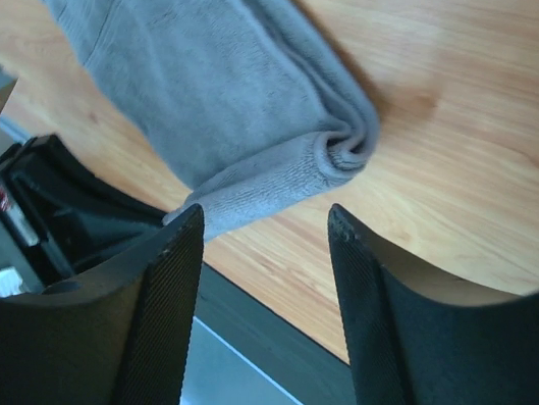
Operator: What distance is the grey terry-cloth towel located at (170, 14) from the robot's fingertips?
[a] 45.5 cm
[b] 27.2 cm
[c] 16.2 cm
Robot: c
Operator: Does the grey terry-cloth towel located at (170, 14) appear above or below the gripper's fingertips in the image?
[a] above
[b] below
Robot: a
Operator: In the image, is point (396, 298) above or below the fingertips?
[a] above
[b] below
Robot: b
